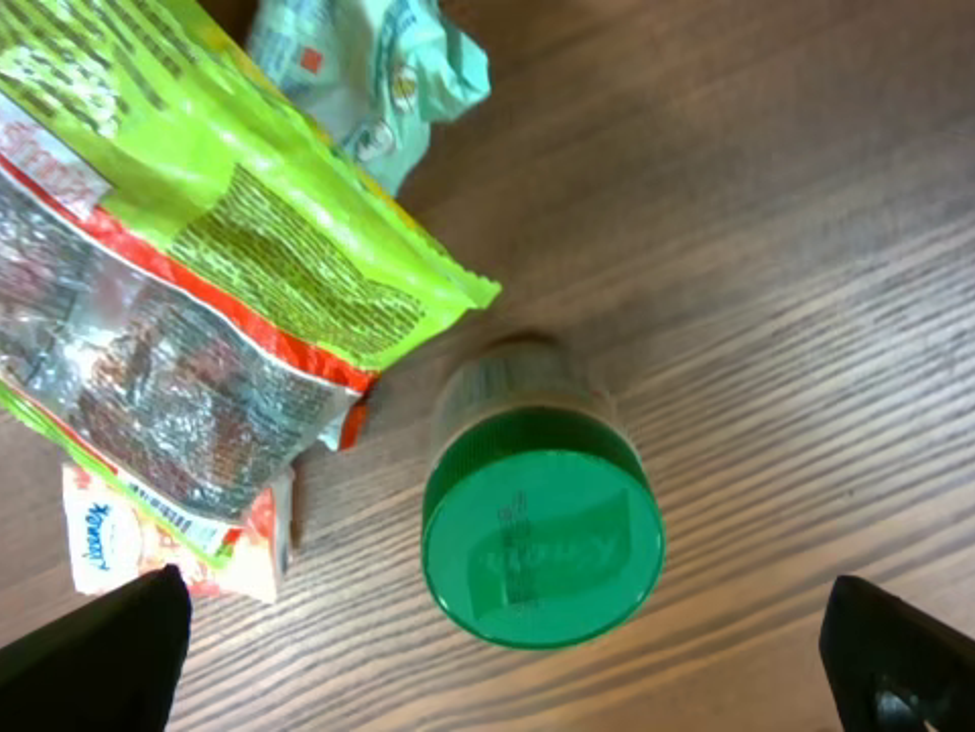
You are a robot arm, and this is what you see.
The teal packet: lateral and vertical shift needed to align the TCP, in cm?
3.5 to the left, then 7.2 up
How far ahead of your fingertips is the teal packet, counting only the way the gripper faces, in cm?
11.4
